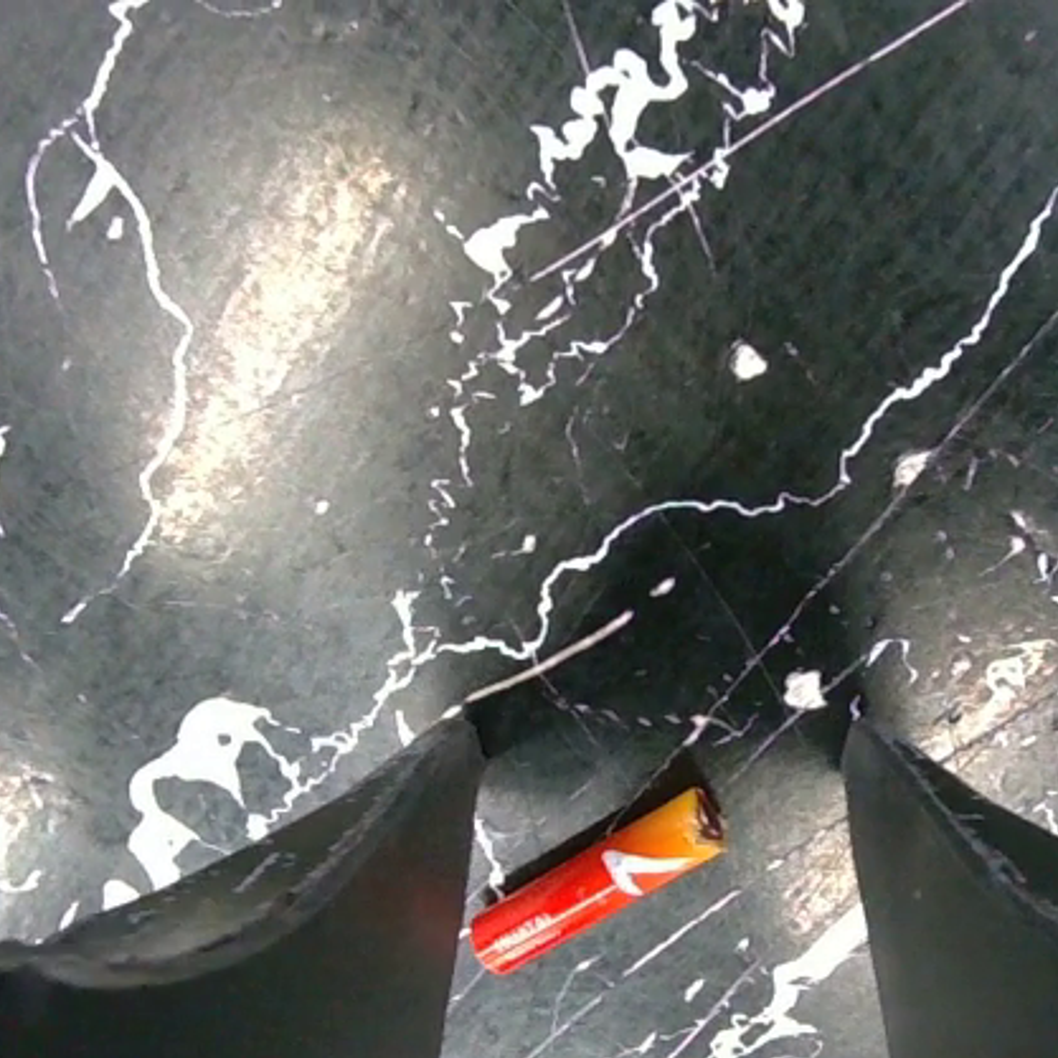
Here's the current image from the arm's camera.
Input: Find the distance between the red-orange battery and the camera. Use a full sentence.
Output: Seen from the camera, the red-orange battery lies at a depth of 151 millimetres.
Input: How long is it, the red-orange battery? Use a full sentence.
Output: Physically, the red-orange battery is about 45 millimetres in length.
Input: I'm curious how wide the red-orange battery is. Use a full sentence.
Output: The real width of the red-orange battery is roughly 11 millimetres.
